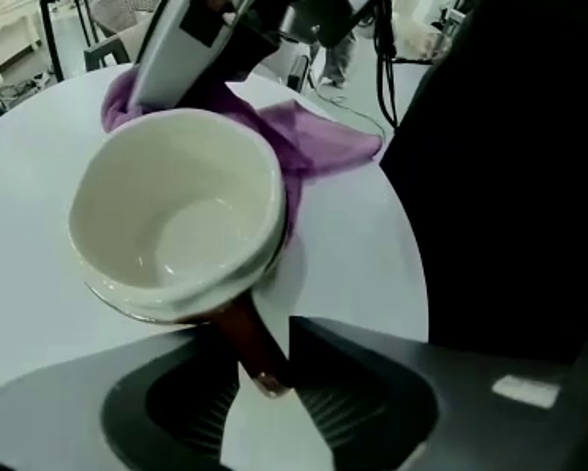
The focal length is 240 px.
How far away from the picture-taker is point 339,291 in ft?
0.478

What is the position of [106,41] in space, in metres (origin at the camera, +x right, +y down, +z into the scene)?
(-0.450, -0.470, 0.363)

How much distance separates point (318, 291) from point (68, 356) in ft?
0.522

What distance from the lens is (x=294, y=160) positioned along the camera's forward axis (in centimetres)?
18.8

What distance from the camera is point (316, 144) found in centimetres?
19.9

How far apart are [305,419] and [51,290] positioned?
0.176m

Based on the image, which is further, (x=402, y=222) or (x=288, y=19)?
(x=402, y=222)

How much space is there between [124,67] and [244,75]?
0.226 m

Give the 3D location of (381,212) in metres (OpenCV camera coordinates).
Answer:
(0.068, -0.017, 0.181)

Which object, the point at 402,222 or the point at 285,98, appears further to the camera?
the point at 285,98

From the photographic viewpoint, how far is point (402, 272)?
6.19 inches

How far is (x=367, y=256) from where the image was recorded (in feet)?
0.527

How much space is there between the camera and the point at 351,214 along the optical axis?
17.6 cm

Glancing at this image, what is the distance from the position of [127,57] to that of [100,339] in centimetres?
68.2

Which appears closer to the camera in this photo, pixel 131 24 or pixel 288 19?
pixel 288 19

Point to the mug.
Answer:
(180,220)

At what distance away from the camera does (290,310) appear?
0.440ft

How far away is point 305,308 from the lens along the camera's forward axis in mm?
136
